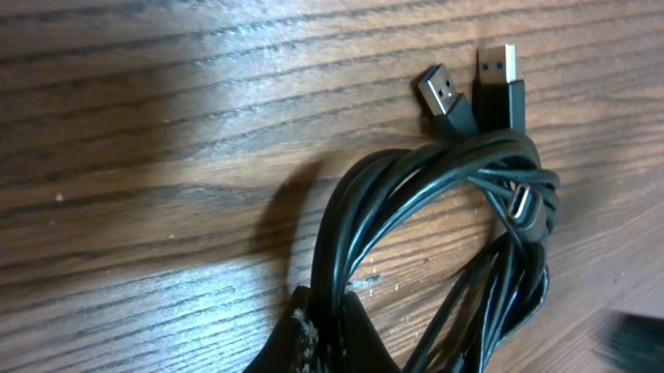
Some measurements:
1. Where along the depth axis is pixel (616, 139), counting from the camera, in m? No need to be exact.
0.19 metres
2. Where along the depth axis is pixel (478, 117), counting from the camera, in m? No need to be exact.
0.12 metres
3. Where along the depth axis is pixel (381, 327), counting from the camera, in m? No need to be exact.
0.14 metres
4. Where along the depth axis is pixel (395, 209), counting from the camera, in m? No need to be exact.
0.09 metres
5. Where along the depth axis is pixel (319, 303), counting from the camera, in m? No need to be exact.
0.08 metres
